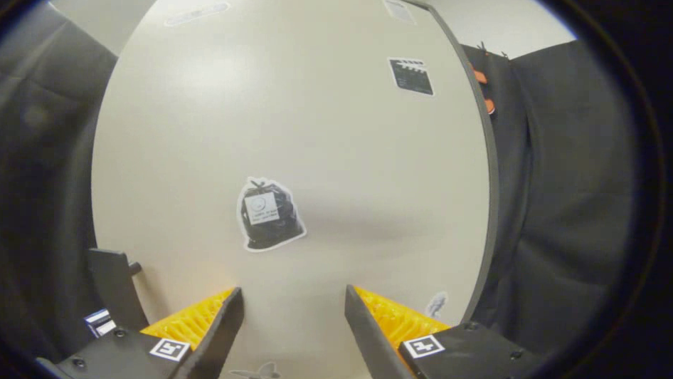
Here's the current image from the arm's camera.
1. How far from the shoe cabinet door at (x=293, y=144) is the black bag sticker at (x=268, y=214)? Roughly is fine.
It's about 0.06 m.
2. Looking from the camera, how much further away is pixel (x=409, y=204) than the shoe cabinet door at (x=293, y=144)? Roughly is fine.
Roughly 0.03 m.
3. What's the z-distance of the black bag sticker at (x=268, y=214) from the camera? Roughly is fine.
About 0.14 m.
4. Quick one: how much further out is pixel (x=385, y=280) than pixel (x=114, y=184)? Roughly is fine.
Around 0.06 m, I think.
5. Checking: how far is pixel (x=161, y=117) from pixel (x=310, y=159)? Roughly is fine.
Looks like 0.11 m.
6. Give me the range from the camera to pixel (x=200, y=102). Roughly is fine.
Estimated at 0.13 m.
